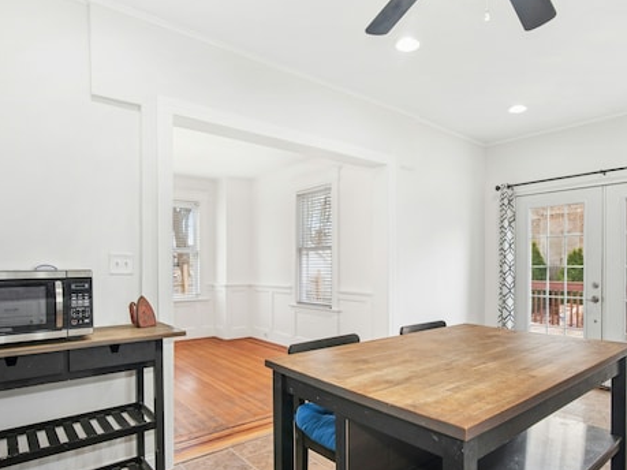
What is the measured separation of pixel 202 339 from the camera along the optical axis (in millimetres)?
6871

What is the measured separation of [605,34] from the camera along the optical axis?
103 inches

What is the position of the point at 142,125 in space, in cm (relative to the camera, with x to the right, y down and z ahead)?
(-100, -64, 259)

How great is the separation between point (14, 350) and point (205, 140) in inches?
135

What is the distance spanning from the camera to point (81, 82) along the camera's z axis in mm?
2432

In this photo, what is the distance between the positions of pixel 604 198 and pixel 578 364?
10.9ft

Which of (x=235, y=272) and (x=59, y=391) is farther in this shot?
(x=235, y=272)

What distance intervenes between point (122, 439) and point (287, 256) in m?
4.02

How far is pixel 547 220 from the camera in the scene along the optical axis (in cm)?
446

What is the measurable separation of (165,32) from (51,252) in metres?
1.47

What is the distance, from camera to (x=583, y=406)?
11.1 feet

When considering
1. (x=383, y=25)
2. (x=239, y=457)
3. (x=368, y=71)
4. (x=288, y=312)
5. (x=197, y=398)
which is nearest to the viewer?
(x=383, y=25)

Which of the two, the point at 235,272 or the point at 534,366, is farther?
the point at 235,272

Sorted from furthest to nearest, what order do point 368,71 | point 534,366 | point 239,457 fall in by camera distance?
point 368,71 → point 239,457 → point 534,366

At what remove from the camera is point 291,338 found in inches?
240

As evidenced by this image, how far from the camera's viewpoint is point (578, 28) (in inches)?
101

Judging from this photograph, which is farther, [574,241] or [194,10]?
[574,241]

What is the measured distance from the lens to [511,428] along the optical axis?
3.37ft

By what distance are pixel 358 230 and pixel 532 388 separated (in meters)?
4.00

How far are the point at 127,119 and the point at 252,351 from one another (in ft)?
13.3

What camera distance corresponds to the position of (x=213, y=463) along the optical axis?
8.71 ft

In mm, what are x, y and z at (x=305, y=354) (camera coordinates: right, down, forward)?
(-29, 464, 1613)

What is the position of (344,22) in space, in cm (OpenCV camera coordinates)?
(20, -129, 262)
